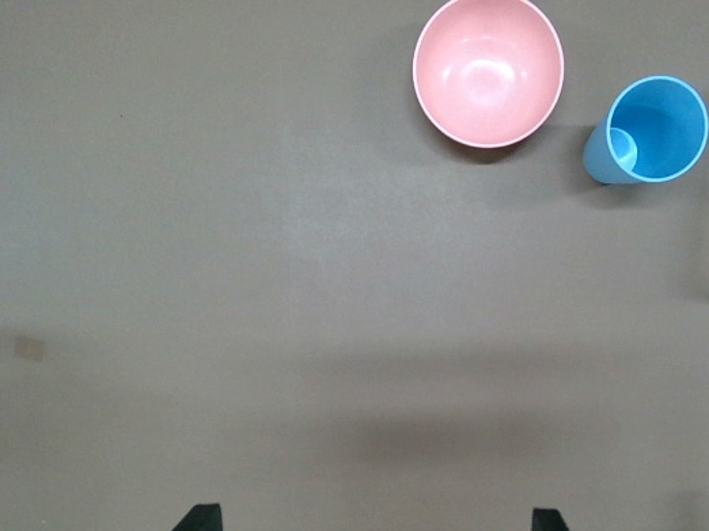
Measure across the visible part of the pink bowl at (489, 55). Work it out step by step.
Real size ≈ 13.5 cm
Edges: (413, 74), (562, 74)
Apparent size = 562 − 413 = 149 px
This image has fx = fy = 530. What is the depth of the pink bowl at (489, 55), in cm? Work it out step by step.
Distance from the camera = focal length × real size ÷ apparent size = 530 × 13.5 ÷ 149 = 48.0 cm
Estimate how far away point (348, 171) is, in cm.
52.8
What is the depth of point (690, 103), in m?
0.426
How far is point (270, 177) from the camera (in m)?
0.529
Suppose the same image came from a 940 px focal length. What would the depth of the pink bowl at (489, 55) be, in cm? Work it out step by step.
Distance from the camera = focal length × real size ÷ apparent size = 940 × 13.5 ÷ 149 = 85.2 cm
